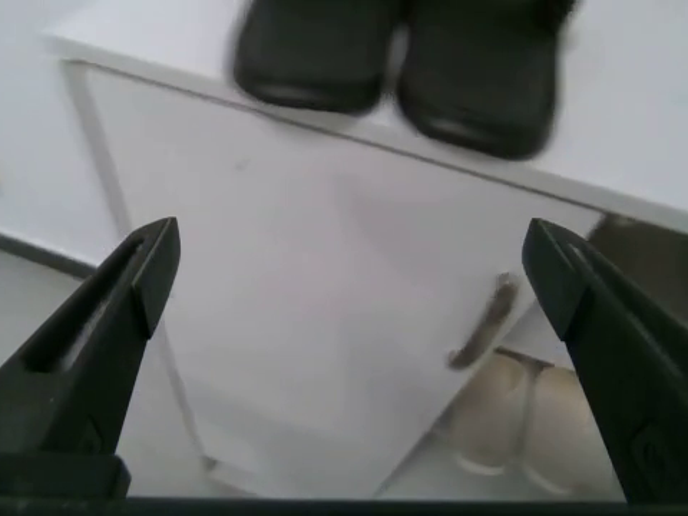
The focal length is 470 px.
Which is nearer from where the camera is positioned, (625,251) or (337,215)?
(337,215)

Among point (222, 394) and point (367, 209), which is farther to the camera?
point (222, 394)

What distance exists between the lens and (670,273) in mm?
527

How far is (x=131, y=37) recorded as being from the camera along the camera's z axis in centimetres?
23.8

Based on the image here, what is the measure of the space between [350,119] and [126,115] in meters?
0.13

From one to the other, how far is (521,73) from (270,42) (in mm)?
126

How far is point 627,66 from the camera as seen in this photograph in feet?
0.93

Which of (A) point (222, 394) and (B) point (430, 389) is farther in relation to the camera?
(A) point (222, 394)

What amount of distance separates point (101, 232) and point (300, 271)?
802 millimetres

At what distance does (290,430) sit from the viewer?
57.3cm

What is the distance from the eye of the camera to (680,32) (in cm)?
32.2

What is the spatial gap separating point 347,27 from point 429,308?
17.7cm

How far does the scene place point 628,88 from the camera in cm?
26.8

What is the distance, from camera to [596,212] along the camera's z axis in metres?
0.23

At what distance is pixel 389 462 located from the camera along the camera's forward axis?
0.55 m

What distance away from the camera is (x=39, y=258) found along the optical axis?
1.11m

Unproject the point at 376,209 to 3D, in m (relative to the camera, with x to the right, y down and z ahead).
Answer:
(0.017, -0.027, 0.261)

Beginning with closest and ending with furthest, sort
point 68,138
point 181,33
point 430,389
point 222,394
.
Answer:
point 181,33 → point 430,389 → point 222,394 → point 68,138

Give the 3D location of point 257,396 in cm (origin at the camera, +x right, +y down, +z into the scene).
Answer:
(-9.7, 15.3, 51.8)

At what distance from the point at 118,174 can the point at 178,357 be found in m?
0.26

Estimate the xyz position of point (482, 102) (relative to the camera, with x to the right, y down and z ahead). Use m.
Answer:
(0.063, -0.071, 0.217)

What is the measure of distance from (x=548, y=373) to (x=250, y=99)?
598 millimetres

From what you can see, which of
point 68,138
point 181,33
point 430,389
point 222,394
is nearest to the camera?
point 181,33
